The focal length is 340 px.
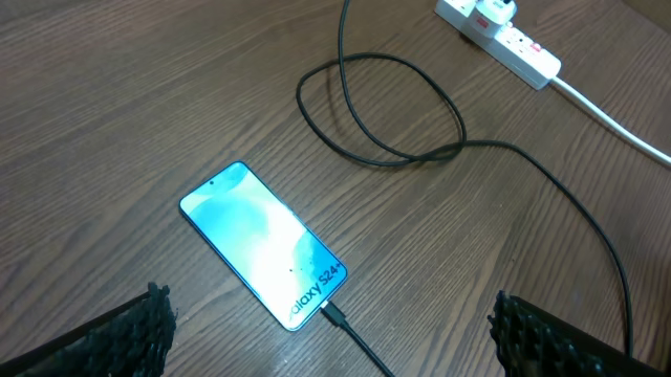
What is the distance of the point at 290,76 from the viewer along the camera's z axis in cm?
41.4

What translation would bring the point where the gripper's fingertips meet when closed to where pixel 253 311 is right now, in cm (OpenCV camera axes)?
(-7.0, 7.1, 19.6)

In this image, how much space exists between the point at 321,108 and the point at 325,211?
5.13 inches

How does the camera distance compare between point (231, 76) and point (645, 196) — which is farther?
point (645, 196)

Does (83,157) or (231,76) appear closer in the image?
(83,157)

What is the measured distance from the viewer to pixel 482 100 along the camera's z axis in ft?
1.528

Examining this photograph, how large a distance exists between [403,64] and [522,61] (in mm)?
181

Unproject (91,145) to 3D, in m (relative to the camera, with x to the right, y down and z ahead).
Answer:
(-0.237, -0.043, 0.327)

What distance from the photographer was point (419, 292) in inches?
12.94

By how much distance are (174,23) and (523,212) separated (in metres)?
0.478

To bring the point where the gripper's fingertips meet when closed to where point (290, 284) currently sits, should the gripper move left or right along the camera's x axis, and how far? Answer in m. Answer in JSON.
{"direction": "left", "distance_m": 0.039}

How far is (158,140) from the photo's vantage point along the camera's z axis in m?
0.343

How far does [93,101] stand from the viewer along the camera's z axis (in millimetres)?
348

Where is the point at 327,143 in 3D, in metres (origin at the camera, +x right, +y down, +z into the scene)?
(-0.010, -0.051, 0.381)

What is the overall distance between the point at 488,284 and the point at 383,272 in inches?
4.43

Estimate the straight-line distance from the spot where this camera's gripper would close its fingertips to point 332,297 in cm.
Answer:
22.4

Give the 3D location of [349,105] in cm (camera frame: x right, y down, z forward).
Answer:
(1.4, -8.7, 35.4)

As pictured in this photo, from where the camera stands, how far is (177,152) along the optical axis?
342 mm

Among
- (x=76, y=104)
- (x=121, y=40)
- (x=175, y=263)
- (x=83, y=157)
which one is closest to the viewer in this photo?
(x=175, y=263)

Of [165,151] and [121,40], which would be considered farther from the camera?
[121,40]

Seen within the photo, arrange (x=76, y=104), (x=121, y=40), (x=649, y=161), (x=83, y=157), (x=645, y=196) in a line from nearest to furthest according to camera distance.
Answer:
1. (x=83, y=157)
2. (x=76, y=104)
3. (x=121, y=40)
4. (x=645, y=196)
5. (x=649, y=161)

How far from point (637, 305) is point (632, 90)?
1.216ft

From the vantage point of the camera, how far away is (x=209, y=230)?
306mm

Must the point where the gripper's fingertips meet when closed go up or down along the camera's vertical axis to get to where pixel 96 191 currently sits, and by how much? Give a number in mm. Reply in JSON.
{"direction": "up", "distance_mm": 32}

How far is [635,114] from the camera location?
523 millimetres

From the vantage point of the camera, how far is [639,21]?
0.653 m

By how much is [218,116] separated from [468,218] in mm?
296
